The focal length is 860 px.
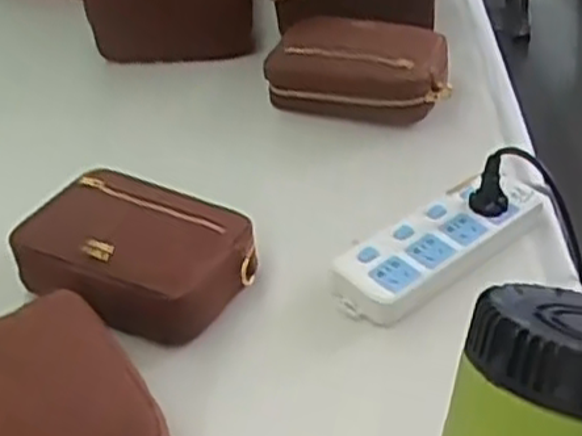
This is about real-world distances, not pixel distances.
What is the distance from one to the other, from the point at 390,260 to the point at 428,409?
0.13m

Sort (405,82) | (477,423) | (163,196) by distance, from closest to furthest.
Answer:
(477,423), (163,196), (405,82)

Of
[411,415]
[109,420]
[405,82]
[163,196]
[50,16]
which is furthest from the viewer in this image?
[50,16]

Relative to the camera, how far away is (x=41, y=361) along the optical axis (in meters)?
0.60

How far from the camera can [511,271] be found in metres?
0.73

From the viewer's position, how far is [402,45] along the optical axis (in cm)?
86.1

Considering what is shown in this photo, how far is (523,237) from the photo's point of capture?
0.74 meters

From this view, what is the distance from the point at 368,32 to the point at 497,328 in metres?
0.67

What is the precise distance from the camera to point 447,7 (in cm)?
94.9

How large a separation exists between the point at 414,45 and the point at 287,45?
0.13 meters

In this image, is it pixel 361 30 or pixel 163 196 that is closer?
pixel 163 196

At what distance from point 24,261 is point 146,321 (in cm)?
12.5

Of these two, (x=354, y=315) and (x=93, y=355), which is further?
(x=354, y=315)

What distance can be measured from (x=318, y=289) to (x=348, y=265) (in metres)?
0.04

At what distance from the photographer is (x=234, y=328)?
693 mm

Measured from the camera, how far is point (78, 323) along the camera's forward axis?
62.6 cm

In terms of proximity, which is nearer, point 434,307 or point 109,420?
point 109,420

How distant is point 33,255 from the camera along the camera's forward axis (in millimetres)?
712

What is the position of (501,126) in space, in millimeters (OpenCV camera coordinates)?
(218, -95, 876)

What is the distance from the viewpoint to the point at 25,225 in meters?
0.72

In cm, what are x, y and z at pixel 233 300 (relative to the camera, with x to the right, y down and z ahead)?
(-4.7, 6.7, 71.4)

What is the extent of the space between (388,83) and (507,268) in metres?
0.23

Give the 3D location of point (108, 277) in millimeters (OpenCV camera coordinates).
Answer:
(-139, 45, 670)
